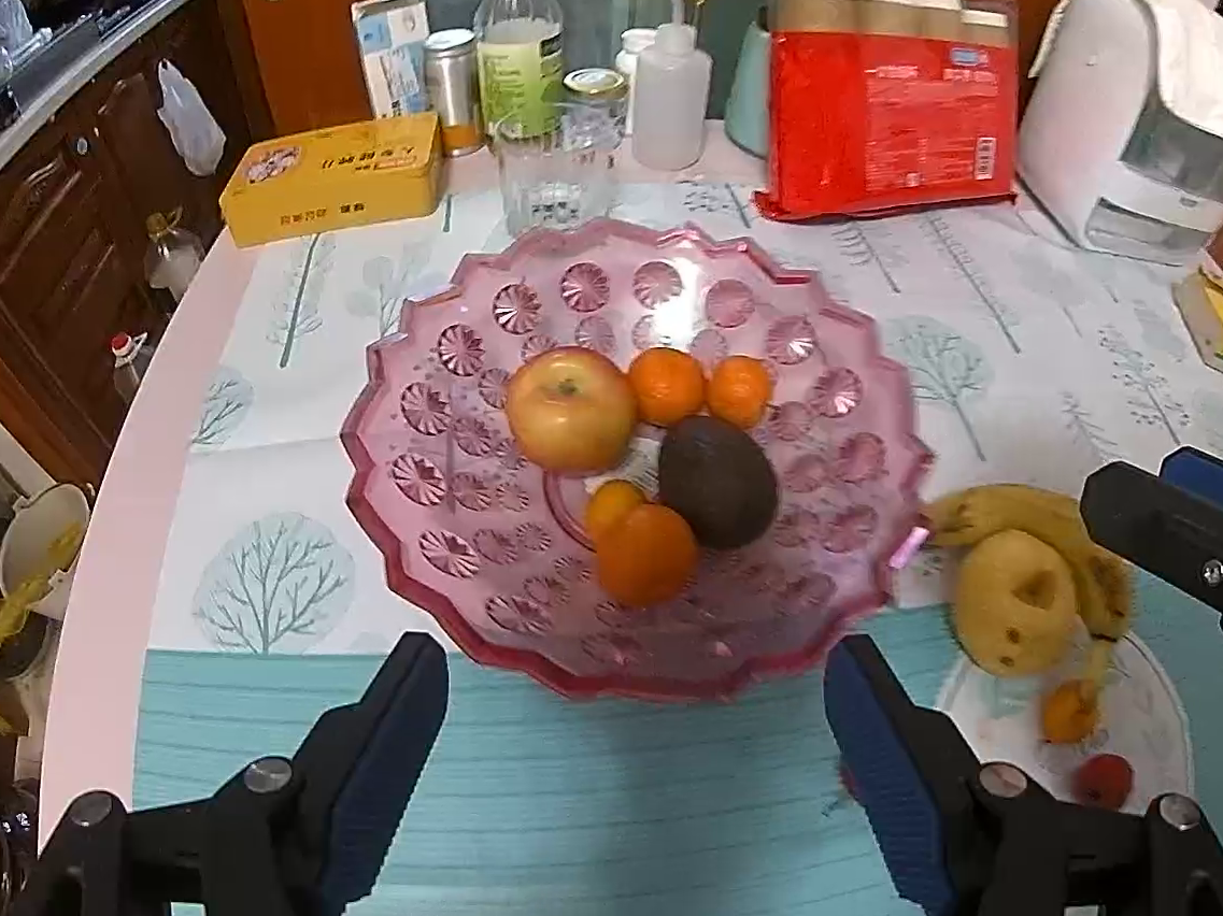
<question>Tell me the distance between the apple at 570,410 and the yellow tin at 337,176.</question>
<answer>The distance from the apple at 570,410 to the yellow tin at 337,176 is 31.3 cm.</answer>
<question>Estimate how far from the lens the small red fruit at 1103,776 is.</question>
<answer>From the lens, the small red fruit at 1103,776 is about 24.4 cm away.</answer>
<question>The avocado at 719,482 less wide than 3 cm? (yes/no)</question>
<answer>no</answer>
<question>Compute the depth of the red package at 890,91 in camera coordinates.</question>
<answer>The z-distance from the camera to the red package at 890,91 is 42.3 cm.</answer>
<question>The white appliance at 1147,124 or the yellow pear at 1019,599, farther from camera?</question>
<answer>Ranking the white appliance at 1147,124 and the yellow pear at 1019,599 by depth, the farther comes out as the white appliance.</answer>
